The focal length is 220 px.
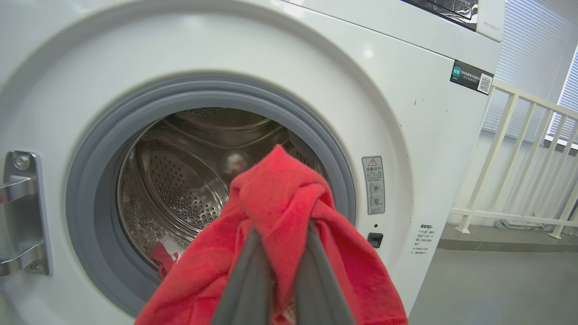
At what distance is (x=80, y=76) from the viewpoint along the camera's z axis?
0.174 m

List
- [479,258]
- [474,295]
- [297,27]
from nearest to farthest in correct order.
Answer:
[297,27], [474,295], [479,258]

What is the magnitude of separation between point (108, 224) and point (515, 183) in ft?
5.780

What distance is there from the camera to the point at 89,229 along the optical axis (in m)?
0.211

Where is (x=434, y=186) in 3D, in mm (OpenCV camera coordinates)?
(179, 35, 267)

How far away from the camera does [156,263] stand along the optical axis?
1.041 feet

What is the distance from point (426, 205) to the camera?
27.2 centimetres

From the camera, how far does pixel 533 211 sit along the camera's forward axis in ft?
4.084

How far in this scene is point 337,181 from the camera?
253mm

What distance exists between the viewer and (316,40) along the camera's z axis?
8.04 inches

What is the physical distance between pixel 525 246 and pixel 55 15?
192.9 cm

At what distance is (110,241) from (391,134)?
1.133ft

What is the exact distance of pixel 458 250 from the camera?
113.8 cm

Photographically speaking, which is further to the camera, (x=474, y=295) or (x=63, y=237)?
(x=474, y=295)

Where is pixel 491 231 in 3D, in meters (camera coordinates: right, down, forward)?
(1.182, 0.425, 1.226)

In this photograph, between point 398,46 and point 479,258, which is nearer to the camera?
point 398,46

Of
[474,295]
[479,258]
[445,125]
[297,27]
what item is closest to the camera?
[297,27]

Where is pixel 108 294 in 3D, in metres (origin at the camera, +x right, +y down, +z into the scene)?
(-0.193, 0.147, 0.225)

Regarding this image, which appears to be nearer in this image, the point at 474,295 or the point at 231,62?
the point at 231,62

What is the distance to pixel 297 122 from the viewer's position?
22.2cm

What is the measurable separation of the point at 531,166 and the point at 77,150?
1823 millimetres

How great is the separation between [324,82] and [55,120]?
244mm

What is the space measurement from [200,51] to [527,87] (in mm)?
1581
